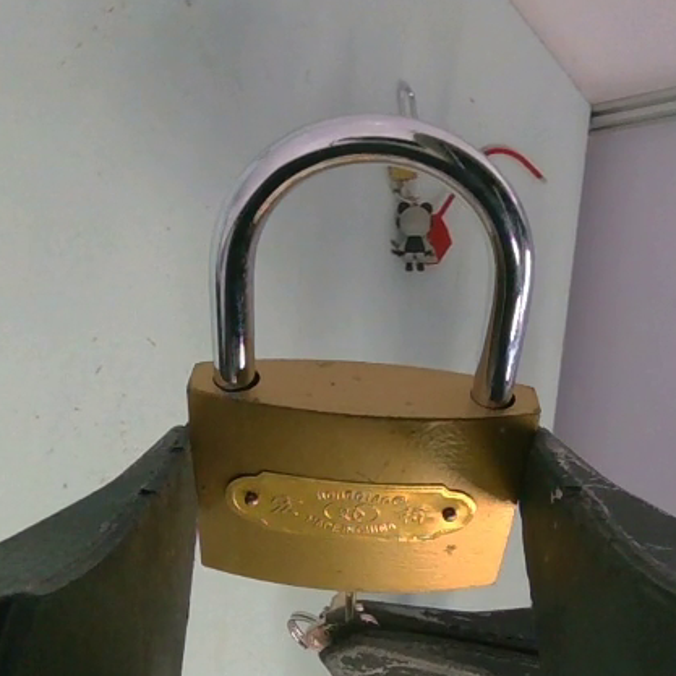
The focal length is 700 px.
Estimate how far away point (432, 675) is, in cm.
18.2
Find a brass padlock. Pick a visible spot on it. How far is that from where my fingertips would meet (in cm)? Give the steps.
Where the fingertips would meet: pixel (372, 451), depth ≈ 14.9 cm
Brass padlock: pixel (357, 457), depth ≈ 13.1 cm
Forward = object depth - fingertip depth = 13.1 - 14.9 = -1.8 cm
Right of the fingertips ≈ -0.3 cm
Down from the fingertips ≈ -0.1 cm
Distance = √(forward² + right² + down²) = √((-1.8)² + (-0.3)² + (-0.1)²) = 1.8 cm
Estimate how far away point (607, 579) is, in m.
0.090
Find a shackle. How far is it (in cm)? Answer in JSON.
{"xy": [357, 138], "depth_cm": 10.5}
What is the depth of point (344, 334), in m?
0.547
